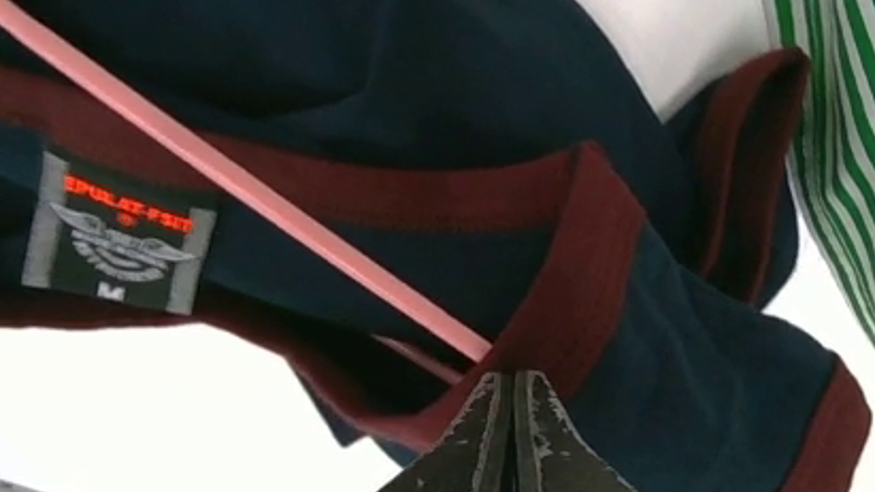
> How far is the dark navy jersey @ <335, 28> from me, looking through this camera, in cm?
roughly 20.4 cm
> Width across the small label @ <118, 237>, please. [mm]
roughly 42 mm
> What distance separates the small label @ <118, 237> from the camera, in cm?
roughly 20.1 cm
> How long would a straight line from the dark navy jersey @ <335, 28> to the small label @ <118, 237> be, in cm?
roughly 7.3 cm
